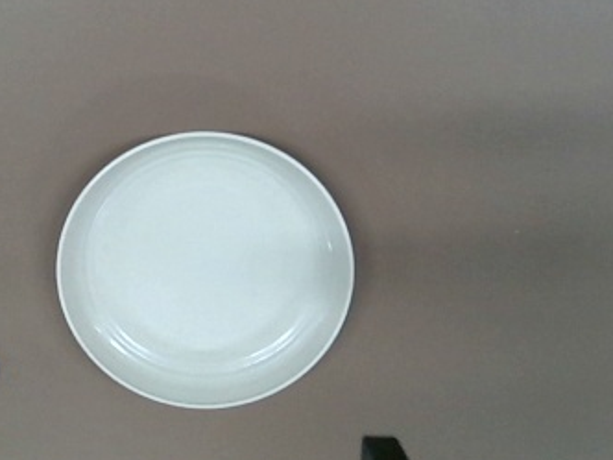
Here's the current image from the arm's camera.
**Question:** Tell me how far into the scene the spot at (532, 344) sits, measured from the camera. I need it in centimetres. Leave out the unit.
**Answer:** 54.4

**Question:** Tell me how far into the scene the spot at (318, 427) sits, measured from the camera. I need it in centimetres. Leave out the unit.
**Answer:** 54.8

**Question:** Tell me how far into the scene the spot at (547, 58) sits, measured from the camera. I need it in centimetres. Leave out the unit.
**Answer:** 47.7

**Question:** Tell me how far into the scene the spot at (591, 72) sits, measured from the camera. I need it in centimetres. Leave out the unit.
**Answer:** 48.3

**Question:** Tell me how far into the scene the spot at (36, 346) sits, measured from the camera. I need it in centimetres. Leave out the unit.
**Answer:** 50.1

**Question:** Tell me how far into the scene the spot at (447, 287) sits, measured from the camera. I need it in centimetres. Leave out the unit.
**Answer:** 52.2

